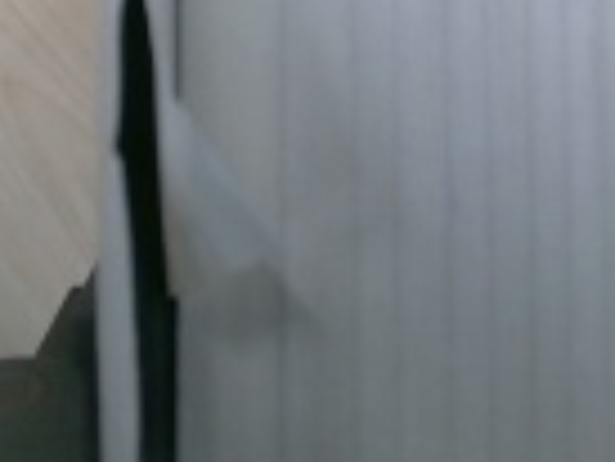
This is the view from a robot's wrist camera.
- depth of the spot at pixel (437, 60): 0.067 m
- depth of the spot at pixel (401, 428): 0.069 m
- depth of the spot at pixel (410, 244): 0.068 m
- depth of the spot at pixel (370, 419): 0.069 m
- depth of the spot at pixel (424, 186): 0.068 m
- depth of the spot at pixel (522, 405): 0.069 m
